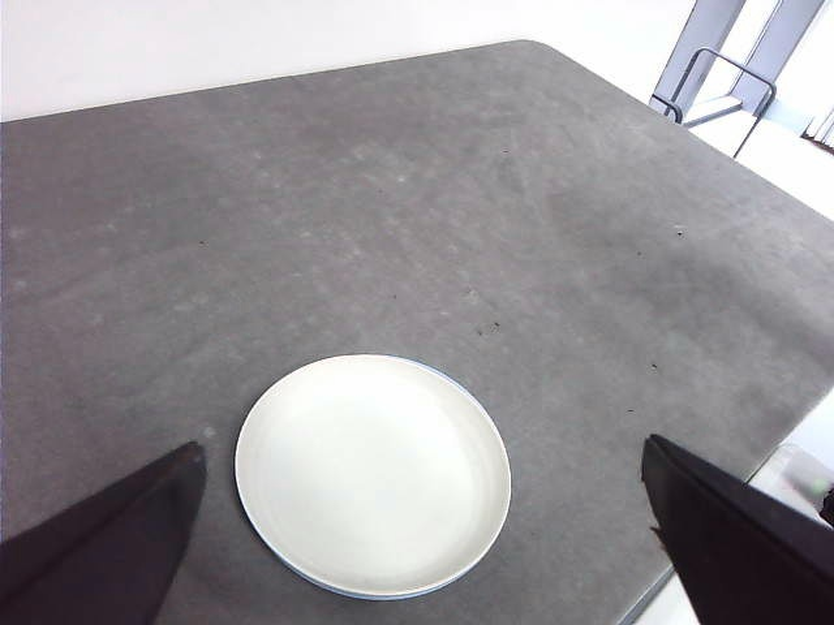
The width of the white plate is 21 cm.
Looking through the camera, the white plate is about 47 cm away.
